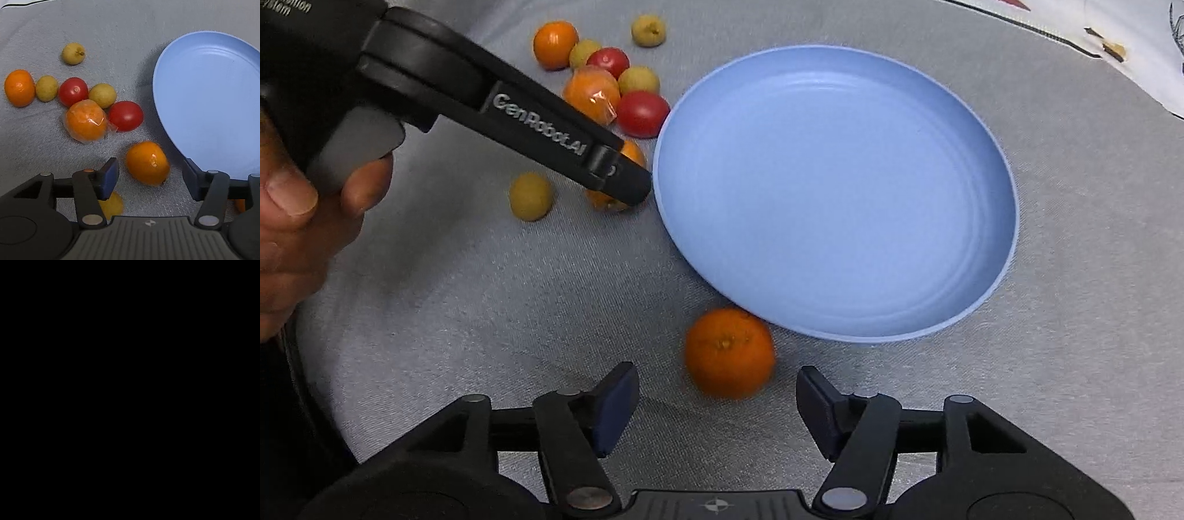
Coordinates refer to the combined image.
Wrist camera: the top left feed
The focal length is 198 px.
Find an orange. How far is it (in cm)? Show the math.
Location: (147, 163)
Endpoints: (137, 143), (158, 186)
Size in pixels = √((158 − 137)² + (186 − 143)²) = 48 px
True size ≈ 4.2 cm
Distance = focal length × true size / size in pixels = 198 × 4.2 / 48 = 17.3 cm
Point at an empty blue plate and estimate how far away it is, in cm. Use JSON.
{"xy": [226, 107], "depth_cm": 22.8}
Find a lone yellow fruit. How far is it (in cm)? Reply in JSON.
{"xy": [73, 52], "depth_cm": 20.3}
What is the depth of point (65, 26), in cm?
23.7
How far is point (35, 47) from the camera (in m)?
0.215
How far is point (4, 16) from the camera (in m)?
0.219
